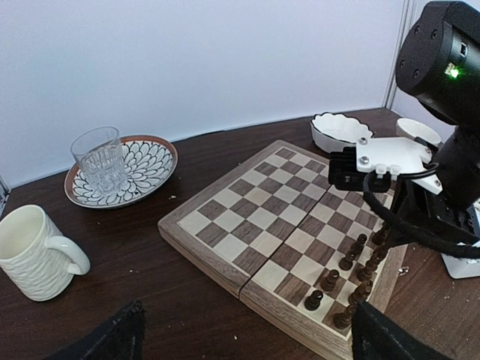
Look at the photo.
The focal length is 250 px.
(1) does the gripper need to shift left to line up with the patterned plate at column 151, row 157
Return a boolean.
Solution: true
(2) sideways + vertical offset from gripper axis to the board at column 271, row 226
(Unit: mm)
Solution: 27 mm right, 88 mm down
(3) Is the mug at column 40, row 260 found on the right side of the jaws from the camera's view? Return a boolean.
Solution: false
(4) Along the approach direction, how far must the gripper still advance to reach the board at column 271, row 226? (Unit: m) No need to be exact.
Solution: 0.20 m
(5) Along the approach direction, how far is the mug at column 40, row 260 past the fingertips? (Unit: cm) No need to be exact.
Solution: 9 cm
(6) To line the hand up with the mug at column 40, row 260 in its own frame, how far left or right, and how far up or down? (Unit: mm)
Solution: 233 mm left, 75 mm down
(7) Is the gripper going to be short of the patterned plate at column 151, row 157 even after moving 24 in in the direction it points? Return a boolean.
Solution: false
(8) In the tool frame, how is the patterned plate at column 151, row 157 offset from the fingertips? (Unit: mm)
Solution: 186 mm left, 48 mm down, 369 mm forward
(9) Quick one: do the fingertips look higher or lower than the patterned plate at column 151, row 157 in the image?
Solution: lower
